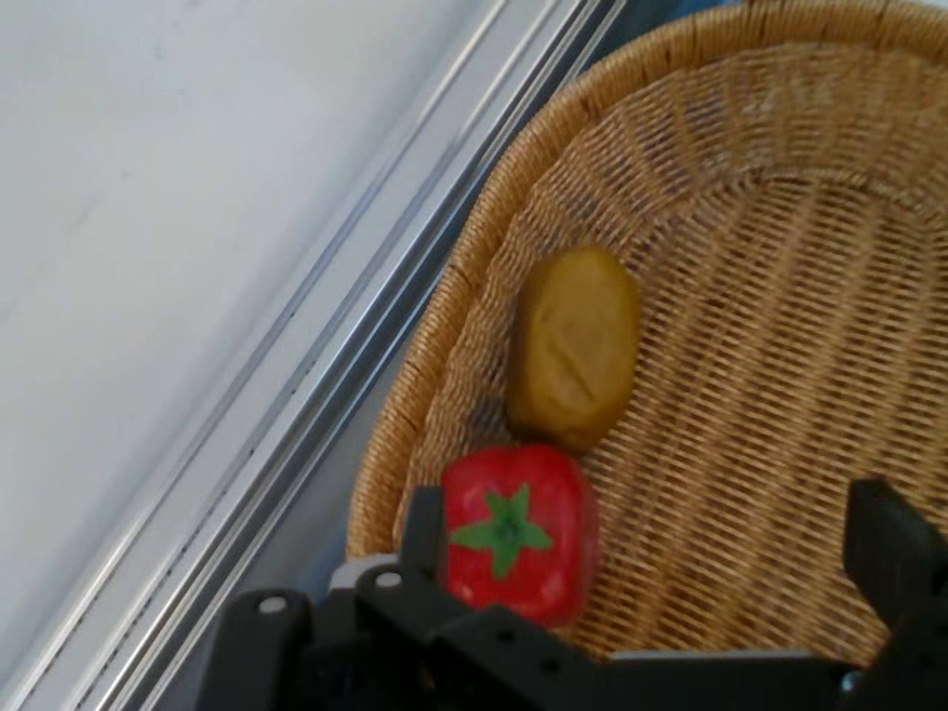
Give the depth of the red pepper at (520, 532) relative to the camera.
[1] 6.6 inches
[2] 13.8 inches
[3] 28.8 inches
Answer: 2
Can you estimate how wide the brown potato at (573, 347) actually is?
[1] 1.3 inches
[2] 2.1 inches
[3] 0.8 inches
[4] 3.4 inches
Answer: 2
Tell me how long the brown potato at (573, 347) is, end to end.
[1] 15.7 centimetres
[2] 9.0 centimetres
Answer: 2
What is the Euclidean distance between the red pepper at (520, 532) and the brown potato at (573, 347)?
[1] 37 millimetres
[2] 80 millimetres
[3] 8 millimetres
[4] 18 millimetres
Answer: 2
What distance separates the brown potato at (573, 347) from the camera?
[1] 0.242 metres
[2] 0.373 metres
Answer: 2
